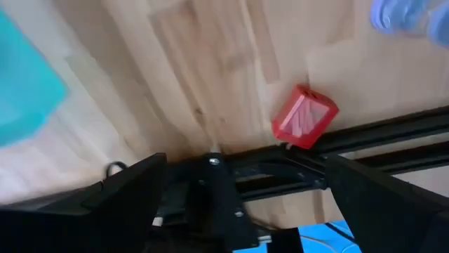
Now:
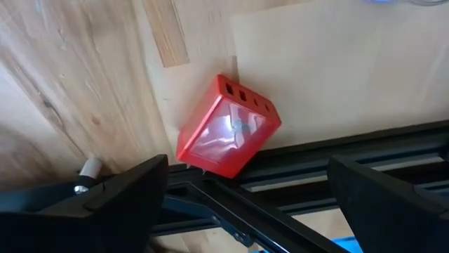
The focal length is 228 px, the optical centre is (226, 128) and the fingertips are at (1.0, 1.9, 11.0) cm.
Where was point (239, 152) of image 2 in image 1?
[312, 132]
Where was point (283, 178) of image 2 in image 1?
[342, 151]
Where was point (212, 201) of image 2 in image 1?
[297, 164]
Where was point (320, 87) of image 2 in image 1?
[365, 87]
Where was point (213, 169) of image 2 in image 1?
[296, 143]
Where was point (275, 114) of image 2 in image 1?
[335, 107]
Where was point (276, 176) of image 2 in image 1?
[337, 150]
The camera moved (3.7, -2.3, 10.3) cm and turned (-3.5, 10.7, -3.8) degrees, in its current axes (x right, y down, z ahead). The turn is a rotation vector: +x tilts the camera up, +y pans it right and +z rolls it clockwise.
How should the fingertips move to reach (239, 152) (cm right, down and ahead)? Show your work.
Same point in image 1: (312, 132)
Lens distortion: small
With the camera's turn undone = (312, 132) rotated by (3.5, -10.7, 3.8) degrees = (266, 122)
Disparity in y = 122 - 152 = -30 px
Pixels from centre = 122 - 128 = -6 px
Depth = (focal length · move down - pixels from centre · move ahead) / disparity = (228 · (-2.3) - (-6) · 10.3) / (-30) = (-524.4 - (-61.8)) / (-30) = -462.6 / (-30) = 15.4 cm
Right of the camera = (x - centre x) · depth / focal length = (239 - 226) · 15.4 / 228 = 0.9 cm
Down from the camera = (y - centre y) · depth / focal length = (152 - 128) · 15.4 / 228 = 1.6 cm
From the fingertips = (right, down, depth) - fingertips = (0.9, 1.6, 15.4) - (1.0, 1.9, 11.0) = (-0.1, -0.3, 4.4) cm
Would closing now pinch that exact spot? no
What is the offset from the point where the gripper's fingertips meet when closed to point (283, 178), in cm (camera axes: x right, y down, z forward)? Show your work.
Same point in image 1: (342, 151)
Lens distortion: small
With the camera's turn undone = (342, 151) rotated by (3.5, -10.7, 3.8) degrees = (291, 142)
Disparity in y = 142 - 178 = -36 px
Pixels from centre = 142 - 128 = 14 px
Depth = (focal length · move down - pixels from centre · move ahead) / disparity = (228 · (-2.3) - 14 · 10.3) / (-36) = (-524.4 - 144.2) / (-36) = -668.6 / (-36) = 18.6 cm
Right of the camera = (x - centre x) · depth / focal length = (283 - 226) · 18.6 / 228 = 4.7 cm
Down from the camera = (y - centre y) · depth / focal length = (178 - 128) · 18.6 / 228 = 4.1 cm
From the fingertips = (right, down, depth) - fingertips = (4.7, 4.1, 18.6) - (1.0, 1.9, 11.0) = (3.7, 2.2, 7.6) cm
Would closing now pinch that exact spot? no
